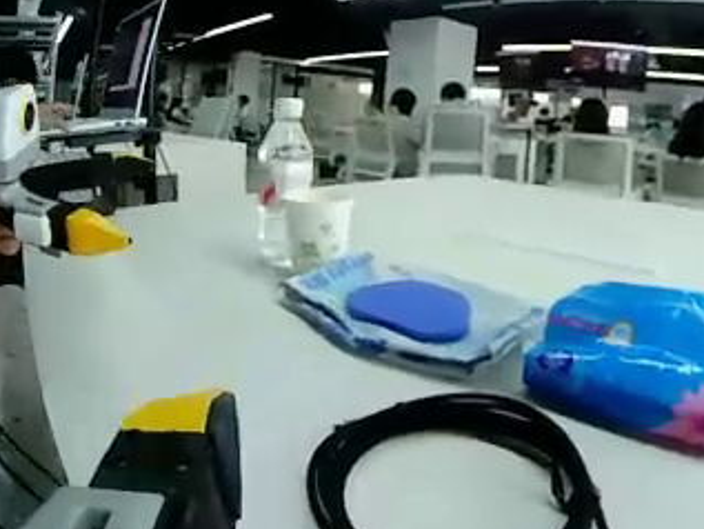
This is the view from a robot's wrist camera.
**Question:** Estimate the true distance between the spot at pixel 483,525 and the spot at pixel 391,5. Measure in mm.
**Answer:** About 5458 millimeters

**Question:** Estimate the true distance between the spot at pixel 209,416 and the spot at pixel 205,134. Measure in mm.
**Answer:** About 2996 millimeters

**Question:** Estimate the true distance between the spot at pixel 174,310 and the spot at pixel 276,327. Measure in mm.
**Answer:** About 101 millimeters

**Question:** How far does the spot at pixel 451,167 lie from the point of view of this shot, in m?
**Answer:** About 3.041 meters

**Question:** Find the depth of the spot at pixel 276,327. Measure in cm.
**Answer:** About 37.6 centimeters

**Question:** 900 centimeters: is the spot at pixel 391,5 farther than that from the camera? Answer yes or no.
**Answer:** No

